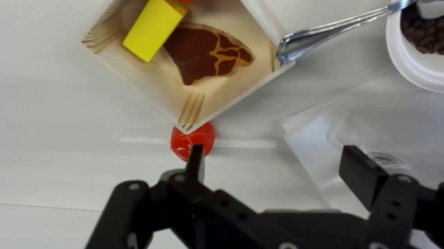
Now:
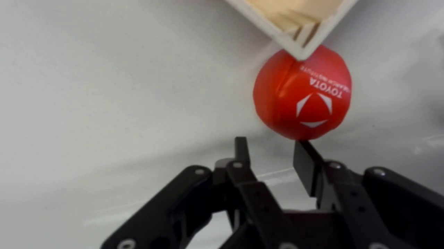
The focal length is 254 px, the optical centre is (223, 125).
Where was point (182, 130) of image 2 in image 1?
[144, 131]
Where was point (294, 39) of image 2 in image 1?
[182, 127]
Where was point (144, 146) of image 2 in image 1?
[122, 133]
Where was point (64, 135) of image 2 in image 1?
[79, 118]
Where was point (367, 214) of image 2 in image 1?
on the gripper
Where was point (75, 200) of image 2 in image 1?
[79, 149]
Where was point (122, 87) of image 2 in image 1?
[114, 105]
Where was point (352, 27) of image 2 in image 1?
[238, 108]
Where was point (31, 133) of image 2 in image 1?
[61, 113]
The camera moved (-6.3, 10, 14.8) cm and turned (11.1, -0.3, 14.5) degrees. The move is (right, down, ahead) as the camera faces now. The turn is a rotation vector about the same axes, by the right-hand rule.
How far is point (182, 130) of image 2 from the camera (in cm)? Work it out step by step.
Match in image 1: (144, 131)
Lens distortion: small
With the camera's turn undone = (144, 131) rotated by (-11.1, 0.3, -14.5) degrees = (153, 201)
Disparity in y = 201 - 130 = 71 px
Pixels from centre = 201 - 125 = 76 px
Depth = (focal length * move down - pixels from centre * move ahead) / disparity = (254 * 10 - 76 * 14.8) / 71 = (2540 - 1124.8) / 71 = 1415.2 / 71 = 19.9 cm
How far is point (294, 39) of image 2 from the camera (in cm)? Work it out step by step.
Match in image 1: (182, 127)
Lens distortion: small
With the camera's turn undone = (182, 127) rotated by (-11.1, 0.3, -14.5) degrees = (191, 187)
Disparity in y = 187 - 39 = 148 px
Pixels from centre = 187 - 125 = 62 px
Depth = (focal length * move down - pixels from centre * move ahead) / disparity = (254 * 10 - 62 * 14.8) / 148 = (2540 - 917.6) / 148 = 1622.4 / 148 = 11.0 cm
